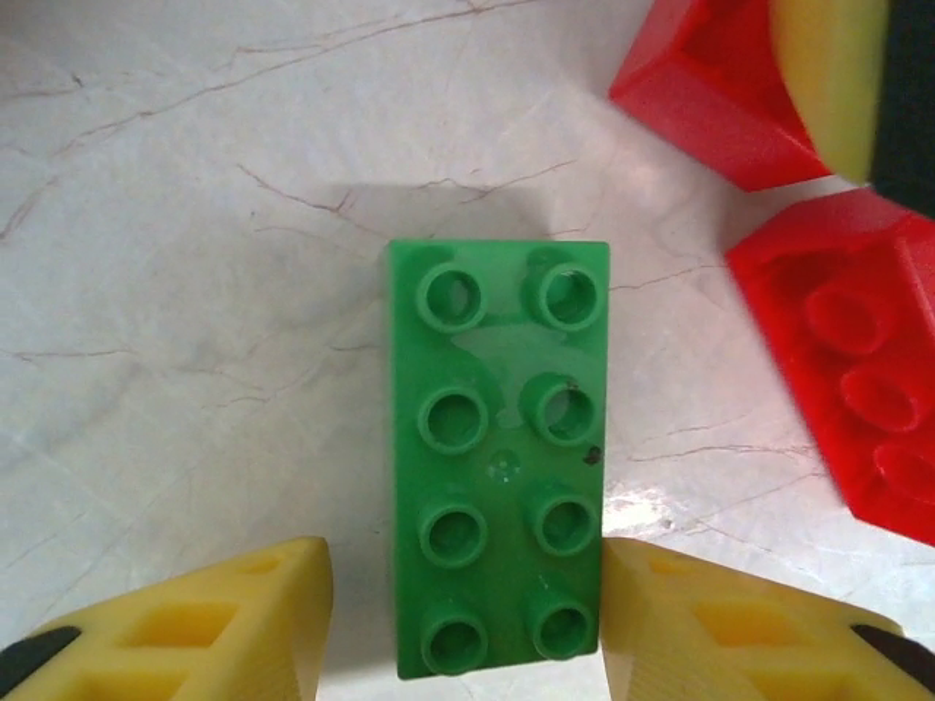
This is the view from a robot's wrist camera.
Input: Looking from the camera, where would a wedge on the green eight-stud brick near <497, 460> stop it from drifting sideways into the smooth-faced red brick near <701, 88>, right or left?
Output: Right
Input: A guess about which side of the smooth-faced red brick near <701, 88> the studs-up red brick near <855, 387> is on turned out incorrect. Which side was guessed, left or right?
Output: Left
Input: If I tell the robot to shift its gripper rightward in the camera frame, will that help it reach the studs-up red brick near <855, 387>?
Output: Yes
